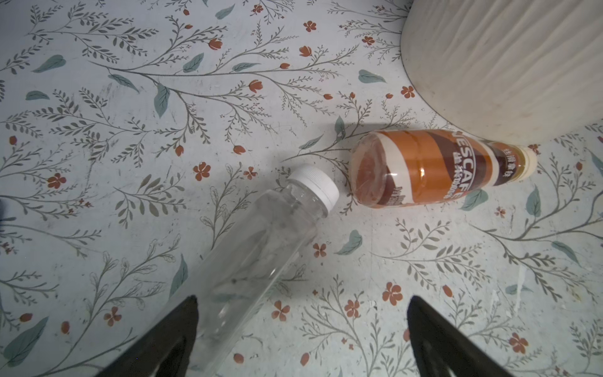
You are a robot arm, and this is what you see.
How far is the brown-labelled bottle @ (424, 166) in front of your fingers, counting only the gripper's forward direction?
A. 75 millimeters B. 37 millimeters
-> A
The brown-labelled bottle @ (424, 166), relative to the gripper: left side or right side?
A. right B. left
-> A
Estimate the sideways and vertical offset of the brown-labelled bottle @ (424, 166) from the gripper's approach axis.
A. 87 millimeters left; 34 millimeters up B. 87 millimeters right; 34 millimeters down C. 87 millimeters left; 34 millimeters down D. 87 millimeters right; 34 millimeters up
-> D
